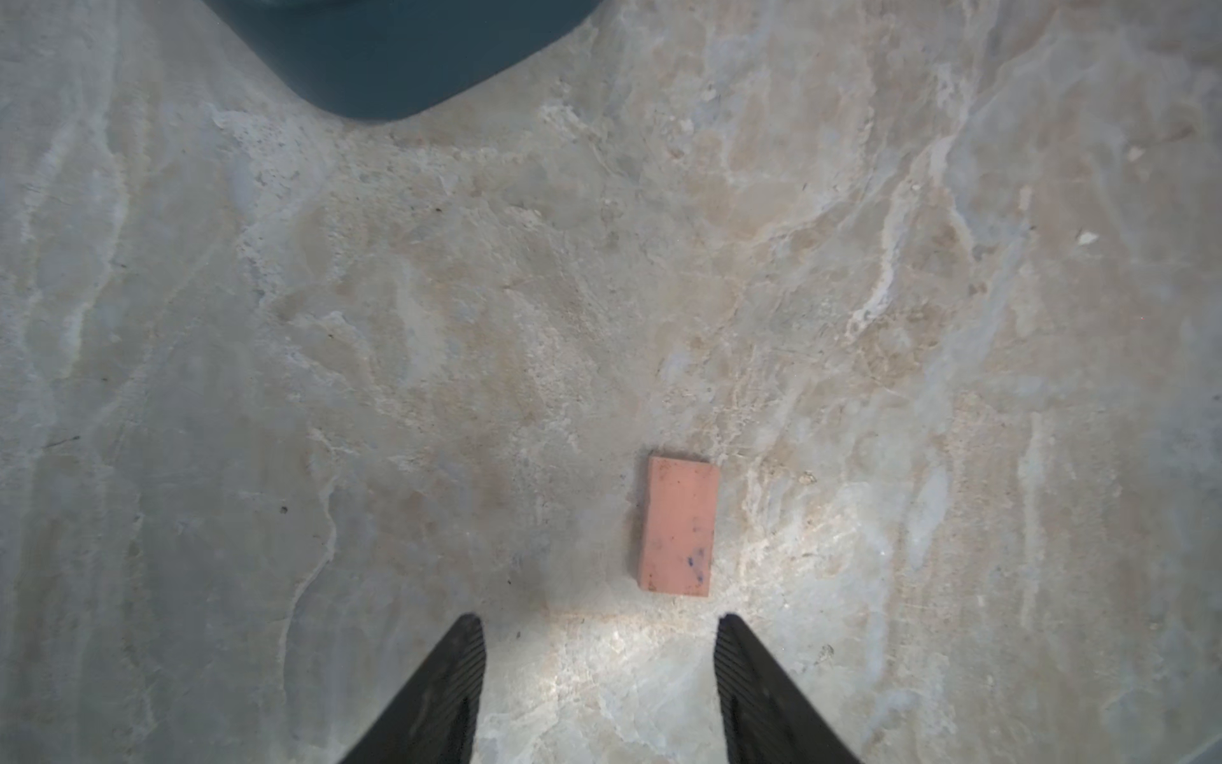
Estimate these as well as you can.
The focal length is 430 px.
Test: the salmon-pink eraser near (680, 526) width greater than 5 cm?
No.
